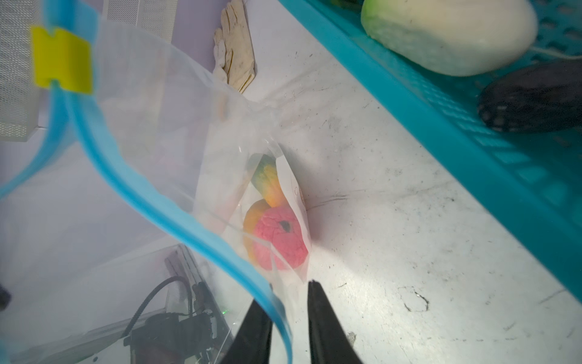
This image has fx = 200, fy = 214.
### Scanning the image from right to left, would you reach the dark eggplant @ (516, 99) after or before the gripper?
Before.

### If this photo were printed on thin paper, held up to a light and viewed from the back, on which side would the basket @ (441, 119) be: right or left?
Left.

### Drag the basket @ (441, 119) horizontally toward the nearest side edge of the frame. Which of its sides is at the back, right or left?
Left.

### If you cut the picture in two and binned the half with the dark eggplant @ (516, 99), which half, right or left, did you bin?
Right.

